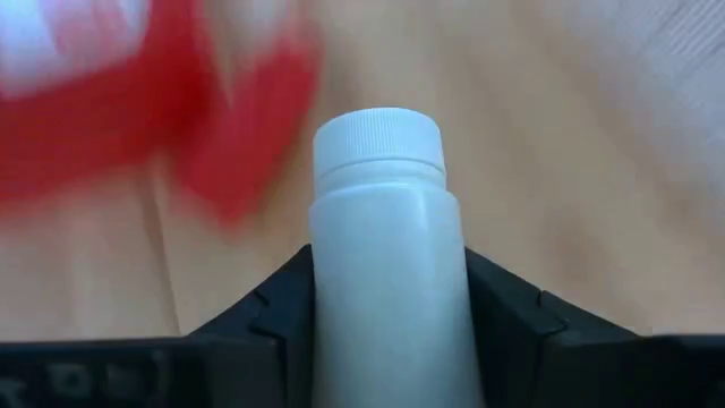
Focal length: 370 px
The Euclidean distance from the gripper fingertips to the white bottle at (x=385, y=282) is 3.3 cm.
